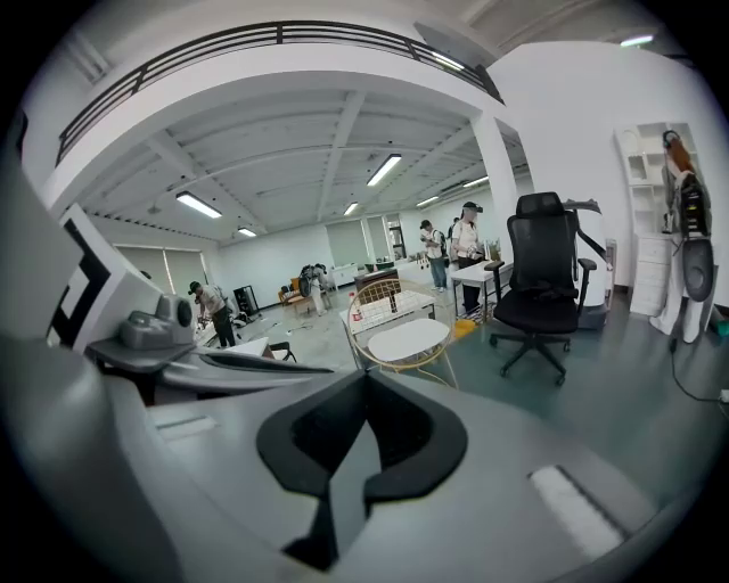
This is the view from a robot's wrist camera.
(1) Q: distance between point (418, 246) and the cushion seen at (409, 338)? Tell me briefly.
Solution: About 474 cm.
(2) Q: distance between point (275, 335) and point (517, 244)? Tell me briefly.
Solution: About 392 cm.
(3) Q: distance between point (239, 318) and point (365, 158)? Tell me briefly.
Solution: About 522 cm.
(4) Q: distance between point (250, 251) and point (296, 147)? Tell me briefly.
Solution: About 399 cm.
